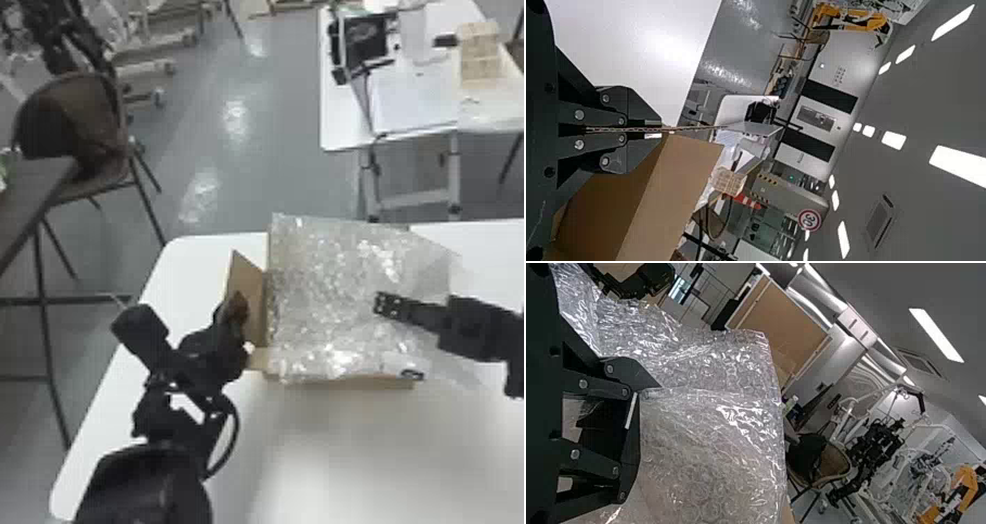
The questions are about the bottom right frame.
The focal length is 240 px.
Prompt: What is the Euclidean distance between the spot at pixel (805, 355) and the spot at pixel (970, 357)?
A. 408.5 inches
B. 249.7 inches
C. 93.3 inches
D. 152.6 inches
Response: C

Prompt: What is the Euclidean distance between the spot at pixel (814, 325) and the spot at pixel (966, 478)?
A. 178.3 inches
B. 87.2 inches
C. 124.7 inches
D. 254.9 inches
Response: A

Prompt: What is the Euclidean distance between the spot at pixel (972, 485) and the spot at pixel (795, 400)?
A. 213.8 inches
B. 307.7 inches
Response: A

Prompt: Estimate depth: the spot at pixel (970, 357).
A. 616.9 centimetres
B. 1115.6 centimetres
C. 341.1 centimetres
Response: C

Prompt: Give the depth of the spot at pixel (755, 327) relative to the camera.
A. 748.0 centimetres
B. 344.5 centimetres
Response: B

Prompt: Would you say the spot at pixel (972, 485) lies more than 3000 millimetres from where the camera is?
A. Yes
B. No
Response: A

